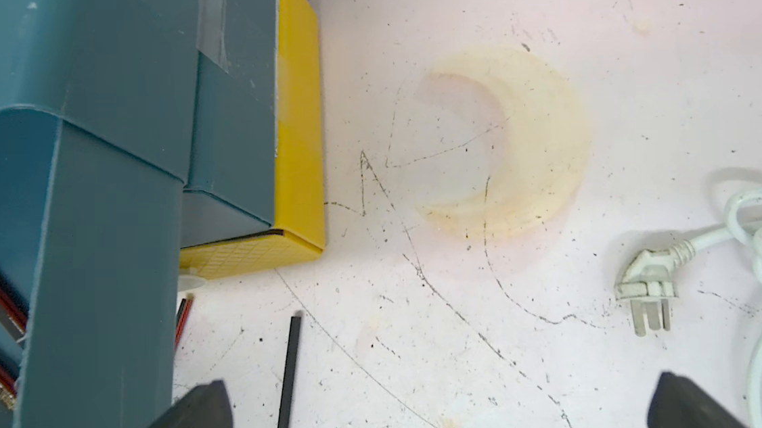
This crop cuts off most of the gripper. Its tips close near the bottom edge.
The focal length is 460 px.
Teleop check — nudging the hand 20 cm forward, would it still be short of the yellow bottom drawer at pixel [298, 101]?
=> yes
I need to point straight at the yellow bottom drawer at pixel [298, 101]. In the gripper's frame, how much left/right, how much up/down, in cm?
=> left: 10.1 cm / down: 3.2 cm
